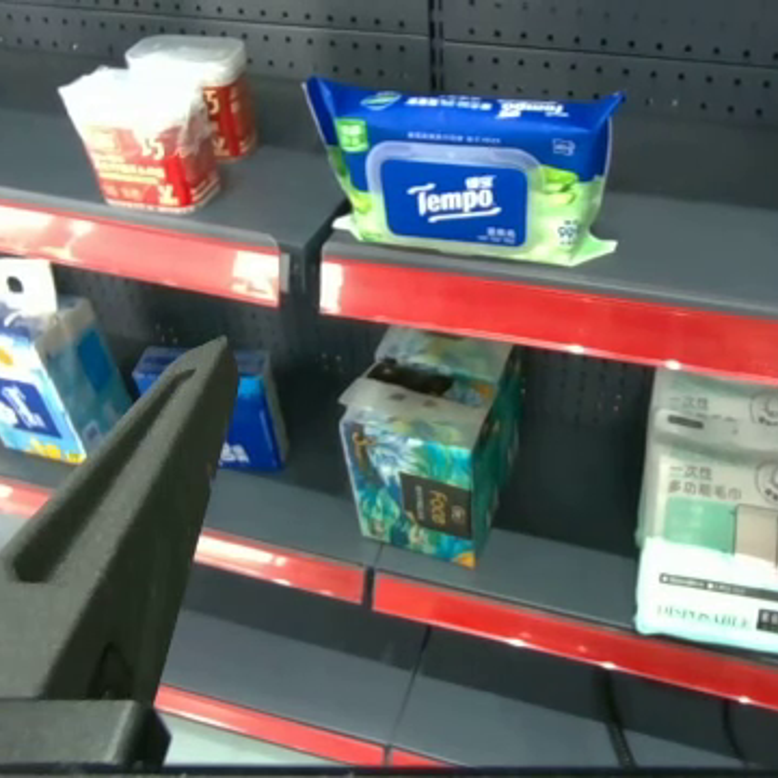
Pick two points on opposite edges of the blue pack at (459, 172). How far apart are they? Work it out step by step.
True size ~ 9.6 cm
Edge pixels: (455, 252), (464, 96)
Size in the image = sqrt((464 - 455)**2 + (252 - 96)**2) = 156 px
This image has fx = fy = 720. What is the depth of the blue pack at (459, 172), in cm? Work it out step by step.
Distance = focal length * true size / size in the image = 720 * 9.6 / 156 = 44.3 cm
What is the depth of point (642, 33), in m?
0.61
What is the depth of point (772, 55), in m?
0.60
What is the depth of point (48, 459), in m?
0.82
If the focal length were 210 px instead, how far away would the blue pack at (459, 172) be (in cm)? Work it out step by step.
Distance = focal length * true size / size in the image = 210 * 9.6 / 156 = 12.9 cm
